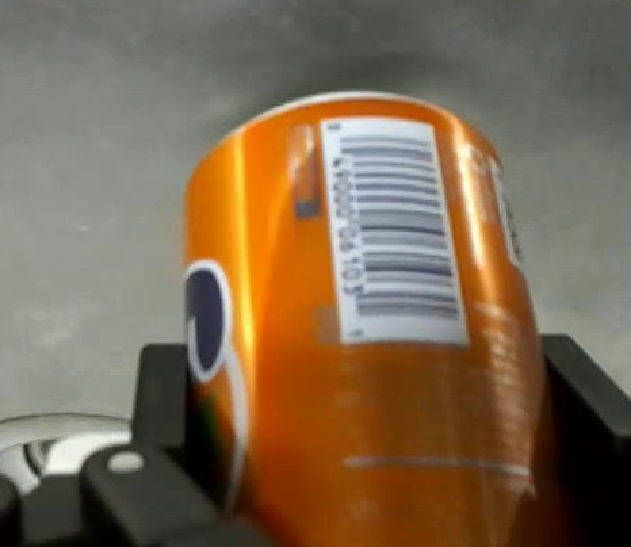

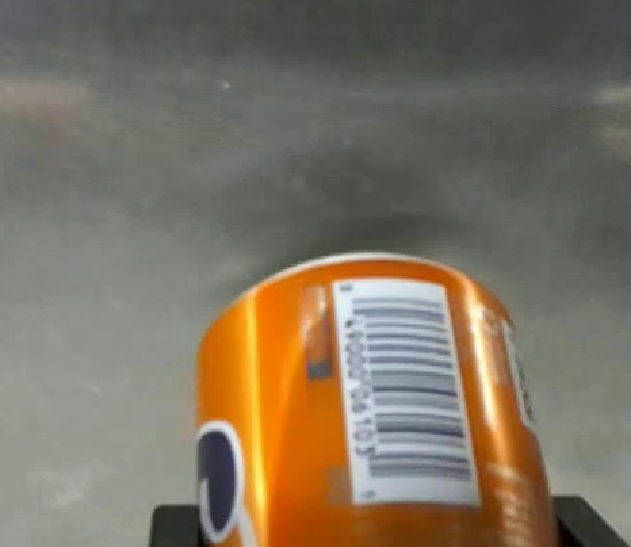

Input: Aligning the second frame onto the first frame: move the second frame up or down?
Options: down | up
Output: up
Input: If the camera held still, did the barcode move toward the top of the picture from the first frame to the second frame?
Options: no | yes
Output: no
